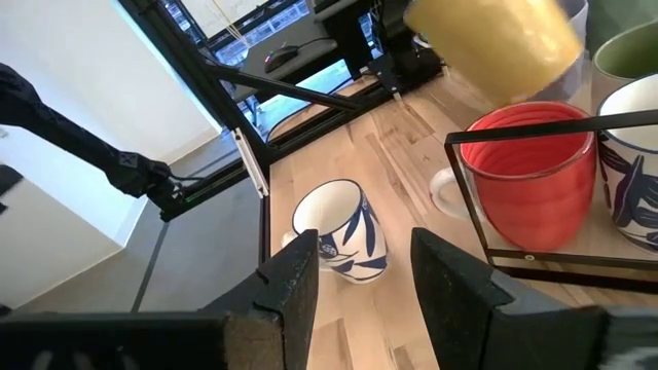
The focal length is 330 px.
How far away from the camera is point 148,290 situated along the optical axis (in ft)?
7.492

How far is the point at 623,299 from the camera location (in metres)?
0.267

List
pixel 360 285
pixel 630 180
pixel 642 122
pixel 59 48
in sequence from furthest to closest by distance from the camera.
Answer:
pixel 59 48 > pixel 360 285 > pixel 630 180 > pixel 642 122

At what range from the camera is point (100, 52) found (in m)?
2.866

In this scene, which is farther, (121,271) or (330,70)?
(121,271)

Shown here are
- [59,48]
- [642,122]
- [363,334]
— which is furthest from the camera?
[59,48]

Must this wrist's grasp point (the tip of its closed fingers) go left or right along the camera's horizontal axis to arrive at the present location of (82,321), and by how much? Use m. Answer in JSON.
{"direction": "left", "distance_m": 0.037}

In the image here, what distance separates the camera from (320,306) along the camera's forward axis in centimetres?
40.1

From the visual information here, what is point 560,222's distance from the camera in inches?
9.43

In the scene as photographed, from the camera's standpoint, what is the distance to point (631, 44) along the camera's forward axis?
29.0 centimetres

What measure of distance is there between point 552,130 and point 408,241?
245 millimetres

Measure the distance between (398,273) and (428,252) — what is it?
31.2 centimetres

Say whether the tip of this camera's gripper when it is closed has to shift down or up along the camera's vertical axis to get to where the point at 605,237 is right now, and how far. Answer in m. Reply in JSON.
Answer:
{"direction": "down", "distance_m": 0.023}

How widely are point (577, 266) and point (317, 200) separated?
0.259 metres

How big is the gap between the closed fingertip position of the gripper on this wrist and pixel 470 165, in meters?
0.154

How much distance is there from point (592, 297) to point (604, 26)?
0.989 ft

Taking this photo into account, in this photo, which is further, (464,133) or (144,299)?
(144,299)

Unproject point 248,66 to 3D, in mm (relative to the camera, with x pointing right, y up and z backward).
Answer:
(-311, 425, -1188)

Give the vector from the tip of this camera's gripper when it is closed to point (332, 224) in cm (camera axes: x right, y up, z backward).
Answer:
(-1.3, -2.7, -27.4)

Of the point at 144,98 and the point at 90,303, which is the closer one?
the point at 90,303

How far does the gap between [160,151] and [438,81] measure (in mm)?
3459

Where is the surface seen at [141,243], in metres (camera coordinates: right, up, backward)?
(-1.681, -0.505, -2.866)

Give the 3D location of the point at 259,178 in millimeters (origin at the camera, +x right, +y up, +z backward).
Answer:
(-148, 13, -654)

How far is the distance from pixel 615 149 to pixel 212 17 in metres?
3.127

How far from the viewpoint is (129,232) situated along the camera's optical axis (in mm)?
3096

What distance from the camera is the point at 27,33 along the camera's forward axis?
264.8cm

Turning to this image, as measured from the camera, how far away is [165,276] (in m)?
2.304
